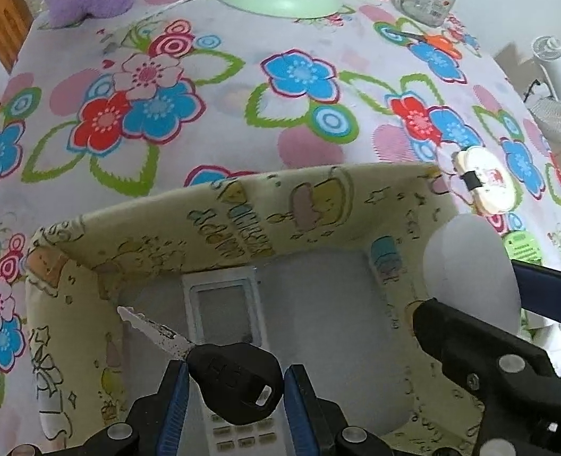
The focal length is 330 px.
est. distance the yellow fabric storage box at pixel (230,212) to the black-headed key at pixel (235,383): 69 mm
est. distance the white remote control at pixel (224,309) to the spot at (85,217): 92 mm
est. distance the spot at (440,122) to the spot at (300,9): 213 mm
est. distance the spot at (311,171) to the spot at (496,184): 255 mm
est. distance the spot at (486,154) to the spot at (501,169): 24 mm
